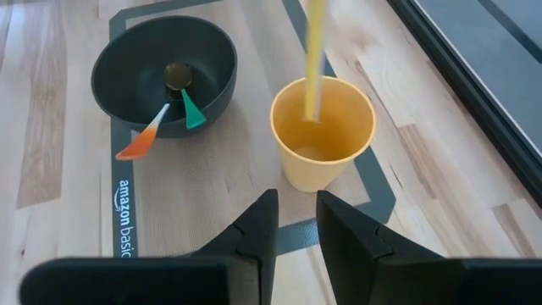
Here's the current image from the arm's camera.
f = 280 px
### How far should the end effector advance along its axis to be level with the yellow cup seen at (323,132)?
17.6 centimetres.

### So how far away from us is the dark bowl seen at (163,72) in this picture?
33.4 centimetres.

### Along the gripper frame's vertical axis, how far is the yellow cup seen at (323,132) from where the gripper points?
Down 2.2 centimetres.

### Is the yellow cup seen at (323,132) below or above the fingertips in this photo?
Above.

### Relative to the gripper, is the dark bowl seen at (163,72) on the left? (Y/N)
Y.

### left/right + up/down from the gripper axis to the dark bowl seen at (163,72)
Left 14.4 centimetres, up 3.2 centimetres.

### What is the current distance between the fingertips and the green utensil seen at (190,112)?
16.9 centimetres.

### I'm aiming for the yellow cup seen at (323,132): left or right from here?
Right.

